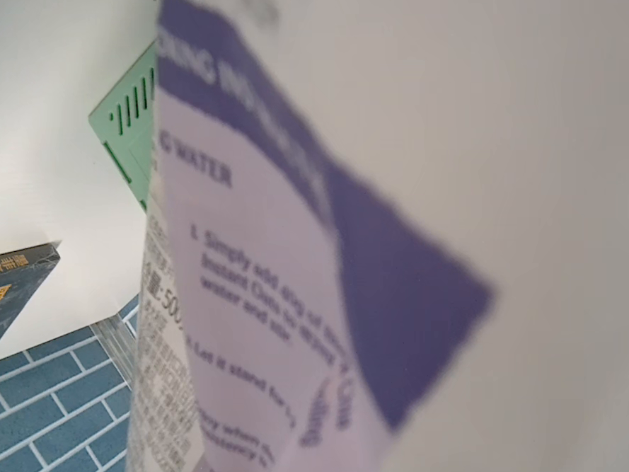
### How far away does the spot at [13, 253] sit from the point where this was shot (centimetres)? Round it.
Somewhere near 34 cm.

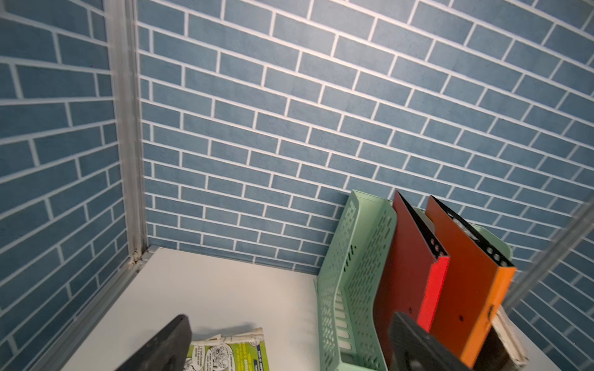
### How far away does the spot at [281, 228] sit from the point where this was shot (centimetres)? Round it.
Somewhere near 57 cm.

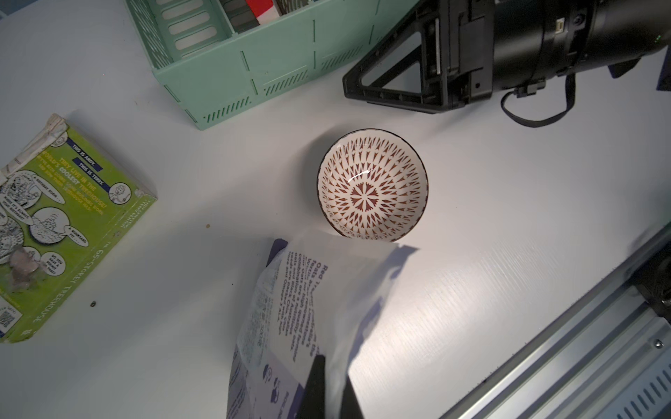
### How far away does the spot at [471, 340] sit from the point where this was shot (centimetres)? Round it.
Somewhere near 28 cm.

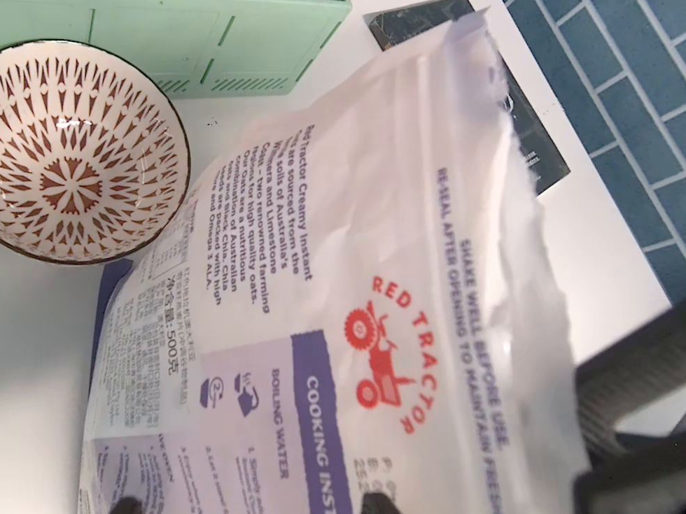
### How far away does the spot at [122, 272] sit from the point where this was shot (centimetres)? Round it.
Somewhere near 25 cm.

